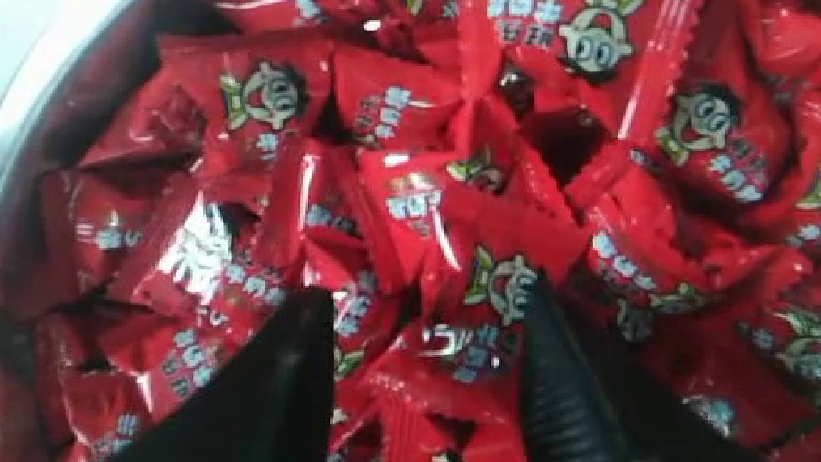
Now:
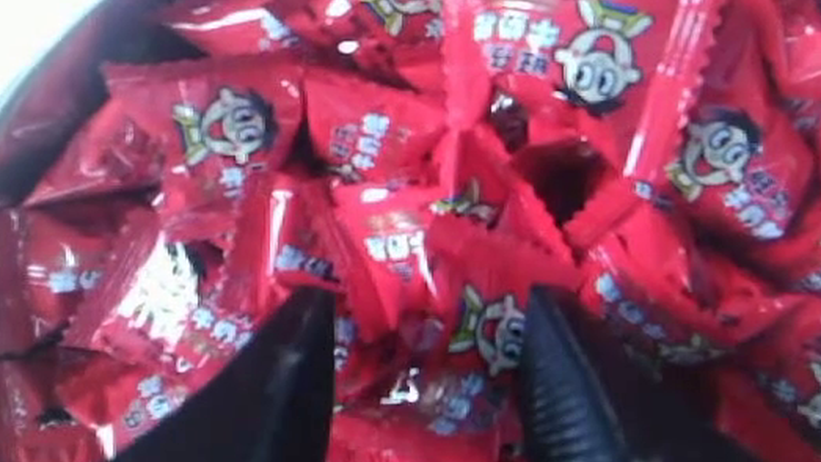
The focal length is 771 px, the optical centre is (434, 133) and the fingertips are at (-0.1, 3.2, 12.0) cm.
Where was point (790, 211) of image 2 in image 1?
[768, 177]
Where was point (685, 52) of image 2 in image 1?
[672, 30]
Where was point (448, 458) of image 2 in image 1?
[461, 403]
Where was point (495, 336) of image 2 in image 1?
[506, 290]
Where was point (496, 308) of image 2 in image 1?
[506, 266]
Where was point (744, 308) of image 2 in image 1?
[726, 259]
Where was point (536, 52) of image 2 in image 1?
[541, 27]
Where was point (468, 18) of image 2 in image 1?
out of view
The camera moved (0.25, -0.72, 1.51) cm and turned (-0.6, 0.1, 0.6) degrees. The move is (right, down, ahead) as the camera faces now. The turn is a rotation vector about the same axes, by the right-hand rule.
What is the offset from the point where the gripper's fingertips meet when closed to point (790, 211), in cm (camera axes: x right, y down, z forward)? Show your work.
In image 1: (768, 177)
Lens distortion: small
With the camera's turn undone = (768, 177) rotated by (0.6, -0.1, -0.6) degrees = (767, 165)
Shift in y = 165 − 211 = -46 px
Pixels from centre = 165 − 133 = 32 px
Depth = (focal length × move down − pixels from centre × move ahead) ÷ shift = (771 × (-0.72) − 32 × 1.51) ÷ (-46) = (-555.12 − 48.32) ÷ (-46) = -603.44 ÷ (-46) = 13.1 cm
Right of the camera = (x − centre x) × depth ÷ focal length = (790 − 434) × 13.1 ÷ 771 = 6.0 cm
Down from the camera = (y − centre y) × depth ÷ focal length = (211 − 133) × 13.1 ÷ 771 = 1.3 cm
Offset = (right, down, depth) − fingertips = (6.0, 1.3, 13.1) − (-0.1, 3.2, 12.0) = (6.1, -1.9, 1.1) cm
Between the fingers? no
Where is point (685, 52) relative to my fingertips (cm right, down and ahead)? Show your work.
In image 1: (672, 30)
Lens distortion: small
With the camera's turn undone = (672, 30) rotated by (0.6, -0.1, -0.6) degrees = (670, 19)
Shift in y = 19 − 52 = -33 px
Pixels from centre = 19 − 133 = -114 px
Depth = (focal length × move down − pixels from centre × move ahead) ÷ shift = (771 × (-0.72) − (-114) × 1.51) ÷ (-33) = (-555.12 − (-172.14)) ÷ (-33) = -382.98 ÷ (-33) = 11.6 cm
Right of the camera = (x − centre x) × depth ÷ focal length = (685 − 434) × 11.6 ÷ 771 = 3.8 cm
Down from the camera = (y − centre y) × depth ÷ focal length = (52 − 133) × 11.6 ÷ 771 = -1.2 cm
Offset = (right, down, depth) − fingertips = (3.8, -1.2, 11.6) − (-0.1, 3.2, 12.0) = (3.9, -4.4, -0.4) cm
Between the fingers? no
